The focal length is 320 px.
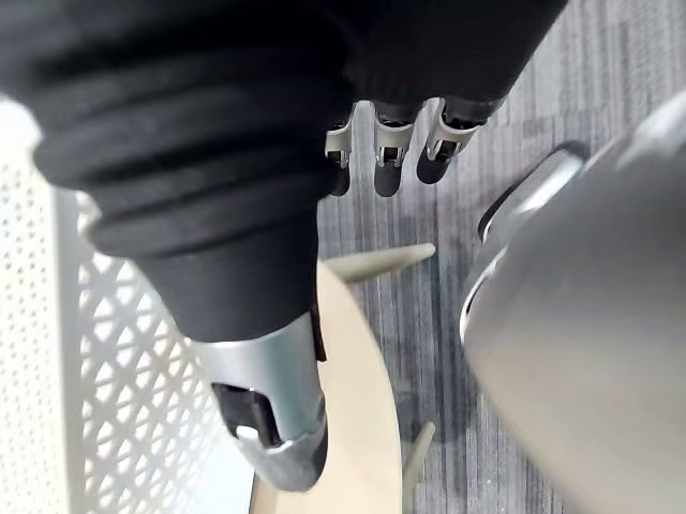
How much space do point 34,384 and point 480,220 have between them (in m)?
0.614

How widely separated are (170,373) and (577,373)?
14.8 centimetres

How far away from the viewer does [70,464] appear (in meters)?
0.116

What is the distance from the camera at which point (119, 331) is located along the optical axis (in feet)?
0.432

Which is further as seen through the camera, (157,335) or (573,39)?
(573,39)

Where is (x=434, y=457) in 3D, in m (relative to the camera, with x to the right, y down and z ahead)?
(0.194, 0.369, 0.623)

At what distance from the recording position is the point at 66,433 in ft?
0.384

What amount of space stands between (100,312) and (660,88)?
68.7 cm

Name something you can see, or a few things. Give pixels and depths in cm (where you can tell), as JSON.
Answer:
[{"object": "basket", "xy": [129, 364], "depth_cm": 13.2}, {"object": "chair seat", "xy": [358, 395]}]

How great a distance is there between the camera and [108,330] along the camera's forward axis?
5.10 inches

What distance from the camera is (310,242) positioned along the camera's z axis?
2.51 inches

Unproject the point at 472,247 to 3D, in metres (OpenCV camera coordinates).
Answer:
(0.240, -0.033, 0.565)

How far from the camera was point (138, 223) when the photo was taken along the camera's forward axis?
51mm

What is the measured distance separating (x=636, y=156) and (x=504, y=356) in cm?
7.2

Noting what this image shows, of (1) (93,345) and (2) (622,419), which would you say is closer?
(2) (622,419)

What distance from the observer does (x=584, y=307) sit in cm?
8.4

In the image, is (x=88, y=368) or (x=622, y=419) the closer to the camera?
(x=622, y=419)

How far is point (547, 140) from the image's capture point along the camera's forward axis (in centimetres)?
50.5
